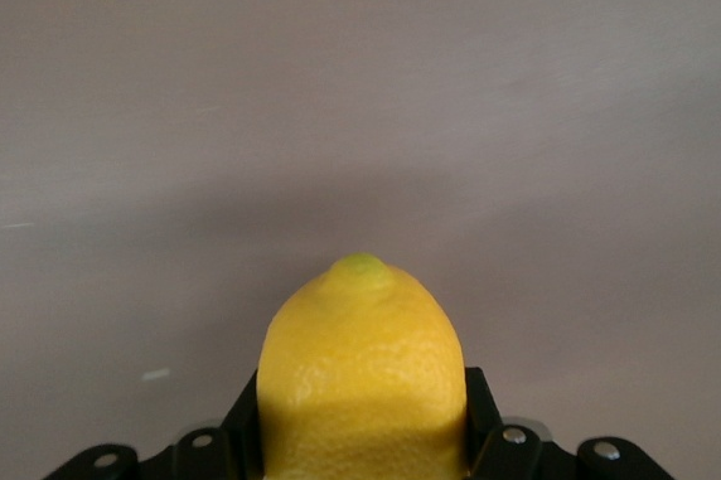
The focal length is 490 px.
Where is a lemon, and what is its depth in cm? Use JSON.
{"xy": [361, 384], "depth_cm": 11.4}
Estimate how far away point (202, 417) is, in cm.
25.9
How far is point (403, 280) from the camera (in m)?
0.142
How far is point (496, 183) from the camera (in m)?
0.244
